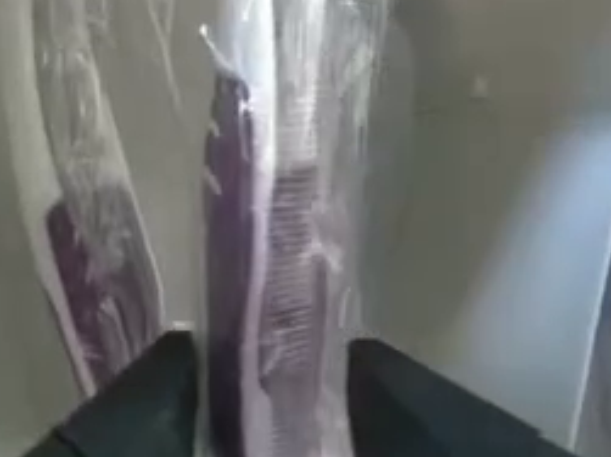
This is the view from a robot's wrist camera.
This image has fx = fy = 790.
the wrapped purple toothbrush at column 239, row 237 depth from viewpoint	93 mm
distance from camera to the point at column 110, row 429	74 mm
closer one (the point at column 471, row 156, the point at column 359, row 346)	The point at column 359, row 346
